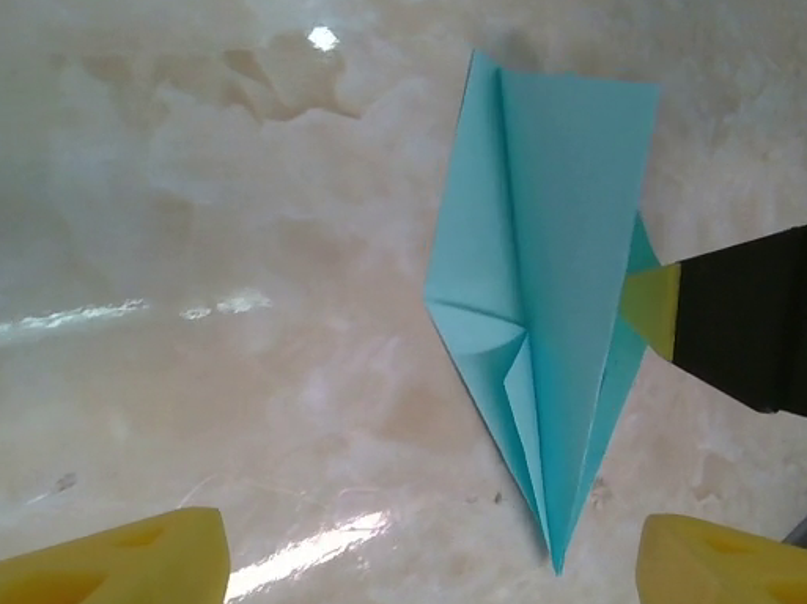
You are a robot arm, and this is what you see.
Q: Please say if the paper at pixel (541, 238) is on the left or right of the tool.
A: Right.
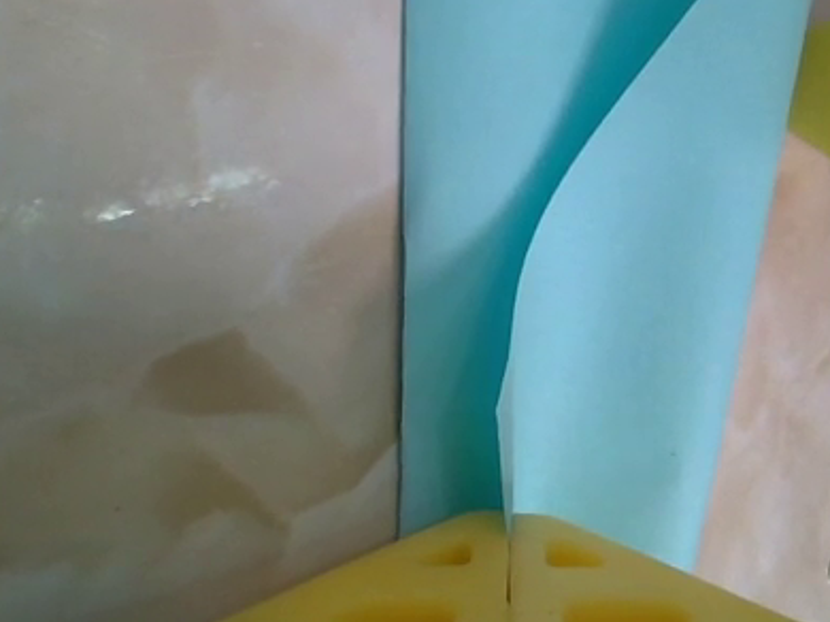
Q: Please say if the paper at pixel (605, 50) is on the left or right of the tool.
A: Right.
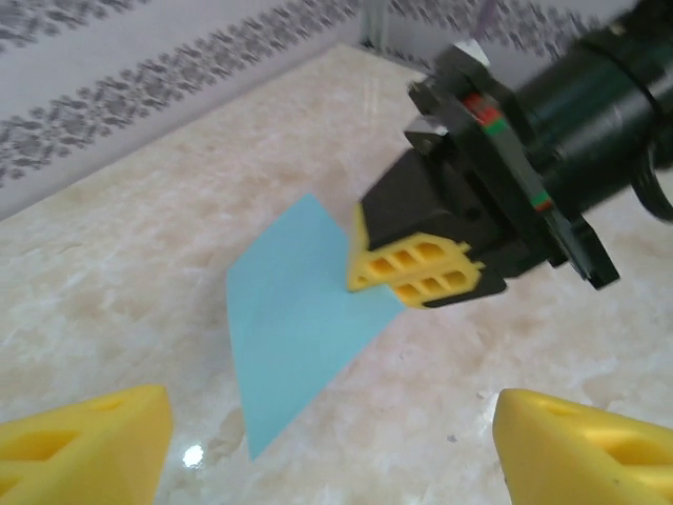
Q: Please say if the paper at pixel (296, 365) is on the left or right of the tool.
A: Left.
